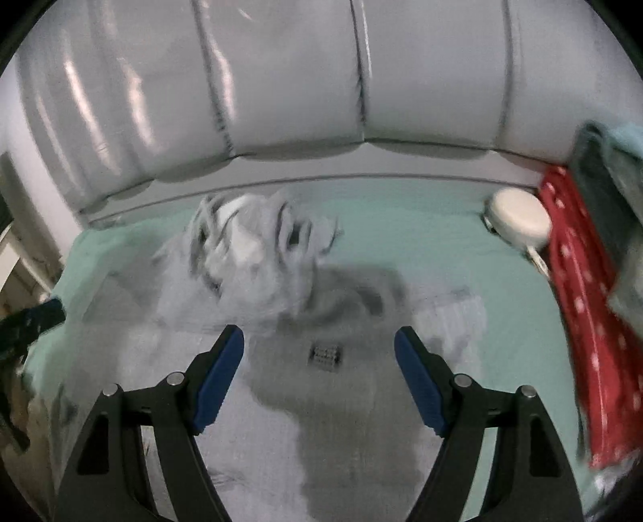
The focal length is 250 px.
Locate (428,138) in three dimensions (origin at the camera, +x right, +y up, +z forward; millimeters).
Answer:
(126, 143, 234)

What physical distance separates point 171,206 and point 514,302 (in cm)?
50.9

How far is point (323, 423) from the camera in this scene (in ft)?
0.514

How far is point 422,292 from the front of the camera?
0.223 metres

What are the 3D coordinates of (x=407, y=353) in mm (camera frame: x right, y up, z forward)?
(38, -37, 94)

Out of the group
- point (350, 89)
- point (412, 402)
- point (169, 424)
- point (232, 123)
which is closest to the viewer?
point (169, 424)

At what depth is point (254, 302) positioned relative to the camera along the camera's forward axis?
0.207m

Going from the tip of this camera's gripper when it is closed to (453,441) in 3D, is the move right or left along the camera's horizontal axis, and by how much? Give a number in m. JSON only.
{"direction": "right", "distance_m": 0.035}

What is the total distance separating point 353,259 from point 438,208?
0.145 m

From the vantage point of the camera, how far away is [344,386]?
17.3 centimetres

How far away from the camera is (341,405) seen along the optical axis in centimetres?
16.3

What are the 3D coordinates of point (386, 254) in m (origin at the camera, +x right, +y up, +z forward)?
(0.078, 0.012, 0.270)

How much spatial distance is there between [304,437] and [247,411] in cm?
4.9

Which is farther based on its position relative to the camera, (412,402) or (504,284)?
(504,284)

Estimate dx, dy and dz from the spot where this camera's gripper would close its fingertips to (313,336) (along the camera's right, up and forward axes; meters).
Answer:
(-0.003, -0.023, 0.074)

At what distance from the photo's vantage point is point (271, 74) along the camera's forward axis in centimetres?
20.1

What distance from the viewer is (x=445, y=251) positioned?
0.846 ft

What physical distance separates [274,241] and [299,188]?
0.471 feet

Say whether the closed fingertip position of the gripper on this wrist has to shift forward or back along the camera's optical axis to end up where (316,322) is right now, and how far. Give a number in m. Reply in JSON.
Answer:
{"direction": "forward", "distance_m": 0.082}

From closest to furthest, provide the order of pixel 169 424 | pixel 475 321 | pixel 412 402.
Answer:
pixel 169 424 < pixel 412 402 < pixel 475 321

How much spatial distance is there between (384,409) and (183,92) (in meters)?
0.381

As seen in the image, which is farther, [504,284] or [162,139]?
[162,139]

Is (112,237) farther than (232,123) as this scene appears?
Yes

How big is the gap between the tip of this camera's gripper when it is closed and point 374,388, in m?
0.080

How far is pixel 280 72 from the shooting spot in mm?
199

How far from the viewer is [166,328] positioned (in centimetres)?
22.5

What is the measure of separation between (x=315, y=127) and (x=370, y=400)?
26.9 cm
